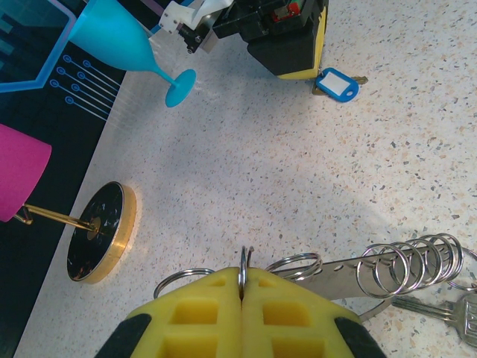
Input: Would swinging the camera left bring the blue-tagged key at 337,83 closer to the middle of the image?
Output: No.
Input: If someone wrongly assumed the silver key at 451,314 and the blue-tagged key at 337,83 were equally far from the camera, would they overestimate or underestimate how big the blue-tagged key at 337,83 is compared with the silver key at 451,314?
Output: Underestimate.
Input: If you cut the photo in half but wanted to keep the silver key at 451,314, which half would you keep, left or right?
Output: Right.
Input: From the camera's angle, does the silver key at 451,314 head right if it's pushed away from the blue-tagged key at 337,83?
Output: Yes.
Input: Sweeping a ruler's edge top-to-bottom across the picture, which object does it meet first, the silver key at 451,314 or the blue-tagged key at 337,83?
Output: The blue-tagged key.
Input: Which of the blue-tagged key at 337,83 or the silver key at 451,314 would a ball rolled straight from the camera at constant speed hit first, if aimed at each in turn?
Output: The silver key.
